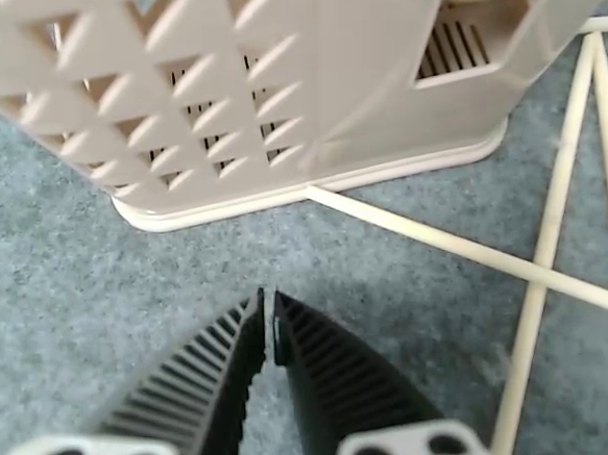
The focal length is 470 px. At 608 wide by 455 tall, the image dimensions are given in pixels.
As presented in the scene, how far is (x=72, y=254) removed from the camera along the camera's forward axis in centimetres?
16.8

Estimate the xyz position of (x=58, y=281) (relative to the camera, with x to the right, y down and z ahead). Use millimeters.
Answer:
(-86, 19, 166)

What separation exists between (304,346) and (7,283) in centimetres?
12.1

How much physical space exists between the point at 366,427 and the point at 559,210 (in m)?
0.119

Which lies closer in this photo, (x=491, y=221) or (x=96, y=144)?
(x=96, y=144)

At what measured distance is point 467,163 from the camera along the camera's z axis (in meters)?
0.171

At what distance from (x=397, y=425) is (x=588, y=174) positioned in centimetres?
13.0

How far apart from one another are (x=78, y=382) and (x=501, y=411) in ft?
0.444

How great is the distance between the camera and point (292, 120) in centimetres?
12.9

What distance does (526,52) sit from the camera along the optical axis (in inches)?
4.65

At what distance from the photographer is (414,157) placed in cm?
17.2

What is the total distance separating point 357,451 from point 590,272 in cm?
12.3

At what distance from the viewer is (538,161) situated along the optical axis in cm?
16.9

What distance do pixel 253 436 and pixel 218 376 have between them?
6.5cm

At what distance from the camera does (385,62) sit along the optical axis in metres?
0.111

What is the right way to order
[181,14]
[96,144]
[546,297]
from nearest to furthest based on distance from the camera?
1. [181,14]
2. [96,144]
3. [546,297]

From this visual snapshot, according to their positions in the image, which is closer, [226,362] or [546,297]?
[226,362]

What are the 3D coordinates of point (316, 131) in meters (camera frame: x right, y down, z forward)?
(0.004, -0.029, 0.140)

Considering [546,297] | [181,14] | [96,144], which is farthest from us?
[546,297]

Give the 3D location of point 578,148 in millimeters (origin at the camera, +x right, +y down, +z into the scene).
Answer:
(98, -28, 170)

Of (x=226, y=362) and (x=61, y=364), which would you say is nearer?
(x=226, y=362)

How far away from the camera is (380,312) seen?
0.516 feet

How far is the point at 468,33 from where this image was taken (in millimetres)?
141
